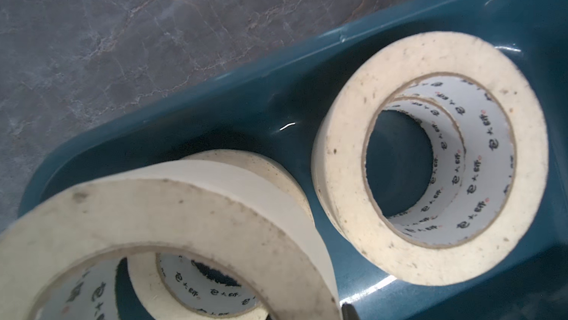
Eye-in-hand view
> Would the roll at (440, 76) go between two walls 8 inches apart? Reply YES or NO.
YES
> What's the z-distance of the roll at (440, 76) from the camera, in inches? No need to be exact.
The estimated depth of the roll at (440, 76) from the camera is 5 inches.
